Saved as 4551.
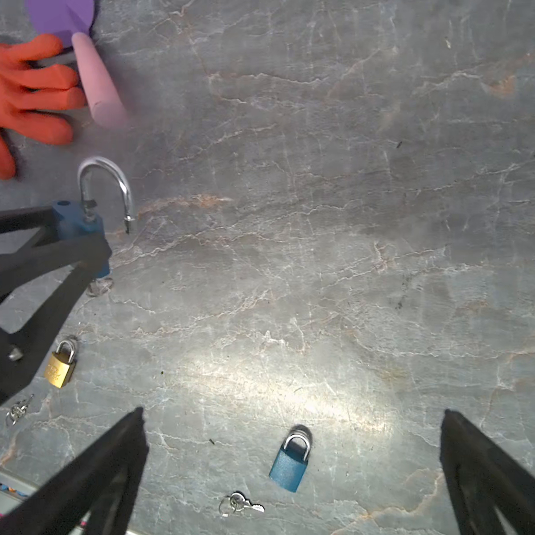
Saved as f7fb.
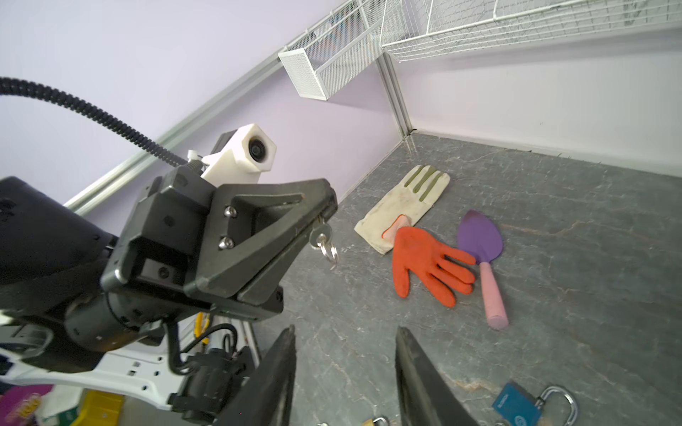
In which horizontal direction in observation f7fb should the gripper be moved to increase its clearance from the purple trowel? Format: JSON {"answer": "left"}
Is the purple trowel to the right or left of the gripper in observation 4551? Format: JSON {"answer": "left"}
